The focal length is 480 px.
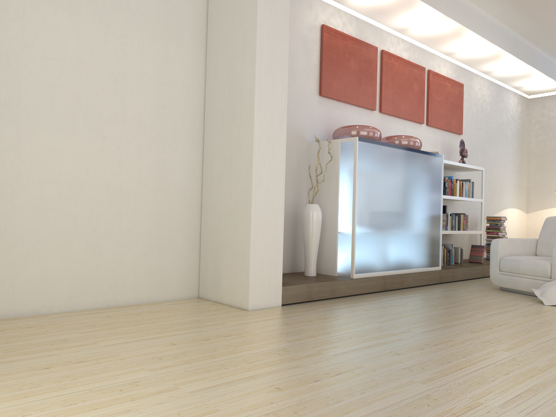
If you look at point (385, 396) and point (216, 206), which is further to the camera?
point (216, 206)

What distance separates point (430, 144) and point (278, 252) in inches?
152

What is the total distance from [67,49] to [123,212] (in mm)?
1279

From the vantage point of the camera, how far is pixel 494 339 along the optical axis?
3.11 metres

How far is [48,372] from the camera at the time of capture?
2.21 meters

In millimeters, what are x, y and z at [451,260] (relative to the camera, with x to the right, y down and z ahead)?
(2350, 702, 6523)

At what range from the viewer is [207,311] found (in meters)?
3.73

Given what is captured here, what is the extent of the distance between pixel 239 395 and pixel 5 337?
163 cm

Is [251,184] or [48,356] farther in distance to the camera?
[251,184]

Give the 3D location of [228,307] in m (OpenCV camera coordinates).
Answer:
(-0.41, 0.80, 3.93)

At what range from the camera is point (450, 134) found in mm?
7317

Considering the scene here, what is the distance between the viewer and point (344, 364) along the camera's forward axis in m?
2.48

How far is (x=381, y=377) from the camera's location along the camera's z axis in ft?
7.52

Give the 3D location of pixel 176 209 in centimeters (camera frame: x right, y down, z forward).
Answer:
(-88, 1, 418)

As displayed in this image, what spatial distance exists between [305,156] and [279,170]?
4.19 ft

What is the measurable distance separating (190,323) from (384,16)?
449cm

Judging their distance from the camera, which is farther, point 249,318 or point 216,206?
point 216,206

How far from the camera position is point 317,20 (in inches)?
210

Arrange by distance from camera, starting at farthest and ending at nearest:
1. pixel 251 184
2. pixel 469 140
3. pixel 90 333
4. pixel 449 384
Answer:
pixel 469 140 > pixel 251 184 > pixel 90 333 > pixel 449 384

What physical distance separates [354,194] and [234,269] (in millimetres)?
1500

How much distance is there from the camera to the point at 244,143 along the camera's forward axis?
3906 mm

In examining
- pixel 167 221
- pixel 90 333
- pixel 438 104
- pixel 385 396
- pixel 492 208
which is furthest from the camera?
pixel 492 208

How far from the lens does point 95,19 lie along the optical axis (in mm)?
3697
